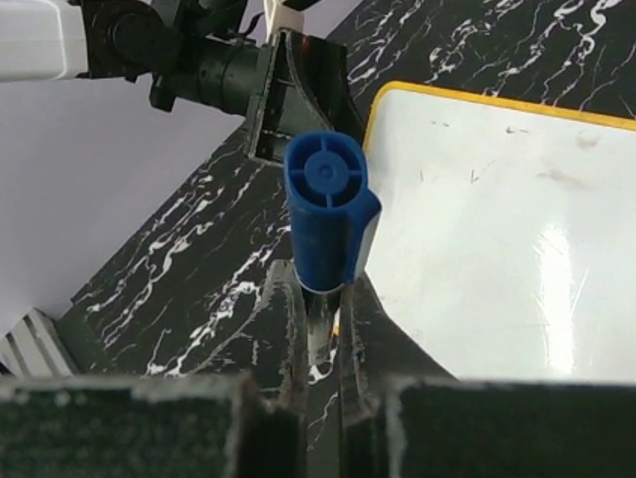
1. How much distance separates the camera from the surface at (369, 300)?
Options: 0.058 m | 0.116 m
0.116 m
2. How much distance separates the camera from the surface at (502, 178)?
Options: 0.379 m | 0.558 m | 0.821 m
0.379 m
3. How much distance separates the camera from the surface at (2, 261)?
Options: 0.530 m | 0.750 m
0.750 m
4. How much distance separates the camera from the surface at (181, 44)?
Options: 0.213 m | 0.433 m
0.433 m
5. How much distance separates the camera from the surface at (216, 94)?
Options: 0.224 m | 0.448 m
0.448 m
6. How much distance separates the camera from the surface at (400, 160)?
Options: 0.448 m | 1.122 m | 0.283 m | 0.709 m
0.448 m
